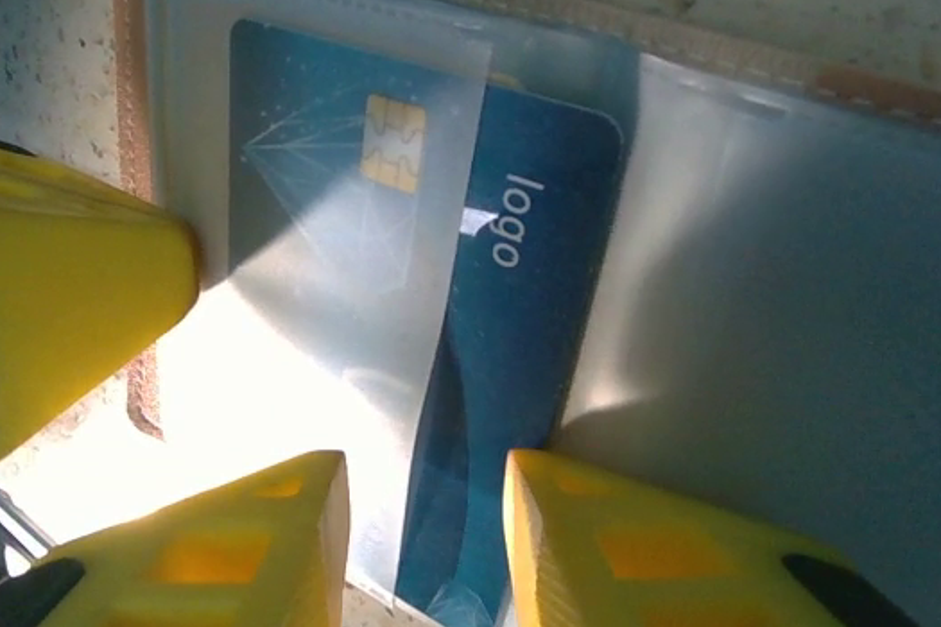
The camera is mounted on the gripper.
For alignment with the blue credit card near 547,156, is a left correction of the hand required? No
